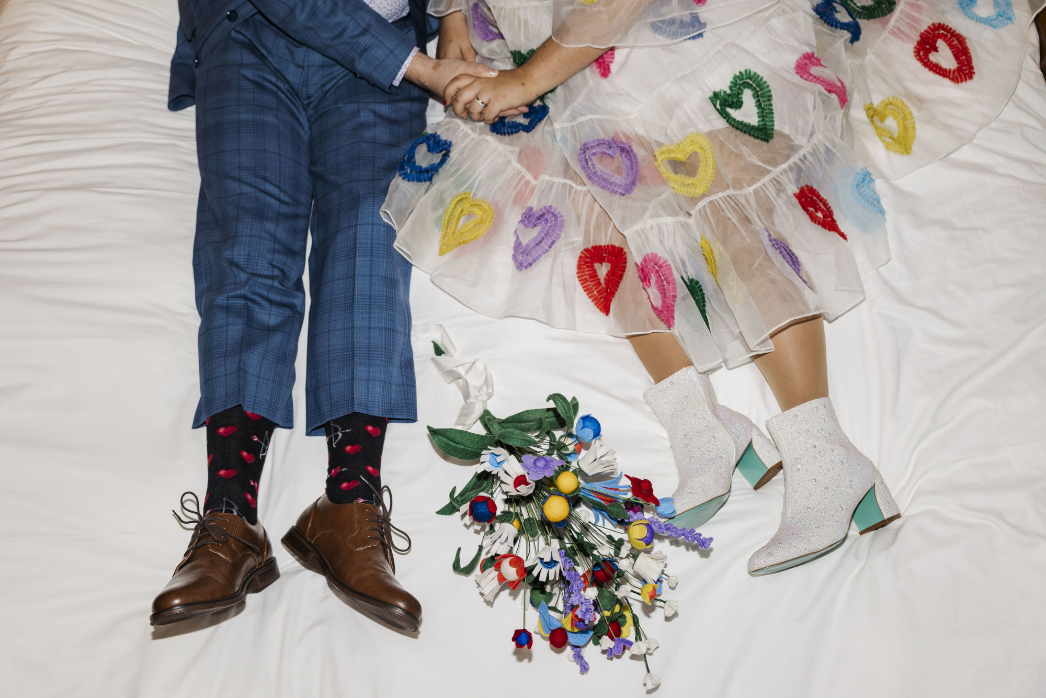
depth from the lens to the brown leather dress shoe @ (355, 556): 1.51 metres
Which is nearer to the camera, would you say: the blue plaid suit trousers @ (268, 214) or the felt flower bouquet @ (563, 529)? the felt flower bouquet
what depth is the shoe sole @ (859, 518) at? 1.56 metres
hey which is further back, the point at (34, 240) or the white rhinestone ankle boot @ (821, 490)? the point at (34, 240)
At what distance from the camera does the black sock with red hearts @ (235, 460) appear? 1.60 metres
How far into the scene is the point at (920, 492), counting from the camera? 1.57 metres
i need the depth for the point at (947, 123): 1.77 metres
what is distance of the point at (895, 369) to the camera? 1.68 metres
